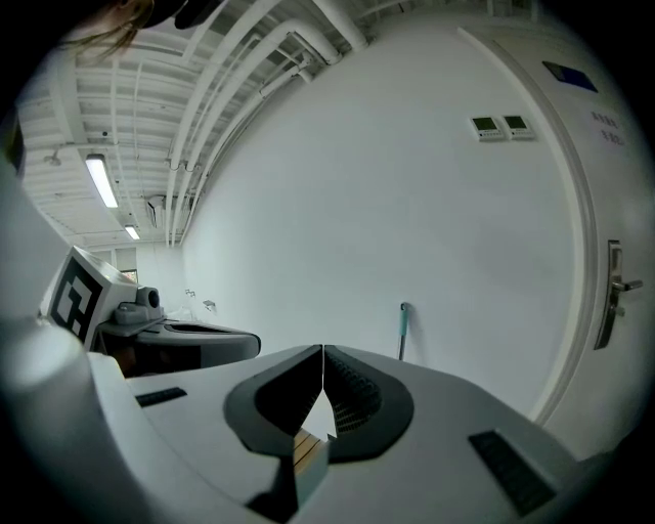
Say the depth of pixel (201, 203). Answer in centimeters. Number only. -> 178.7
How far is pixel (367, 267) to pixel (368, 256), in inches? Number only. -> 1.6
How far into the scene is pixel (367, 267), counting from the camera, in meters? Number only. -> 0.531
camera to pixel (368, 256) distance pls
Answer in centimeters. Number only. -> 52.6
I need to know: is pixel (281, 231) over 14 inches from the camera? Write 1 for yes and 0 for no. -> 1
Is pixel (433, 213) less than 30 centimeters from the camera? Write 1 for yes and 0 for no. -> 0
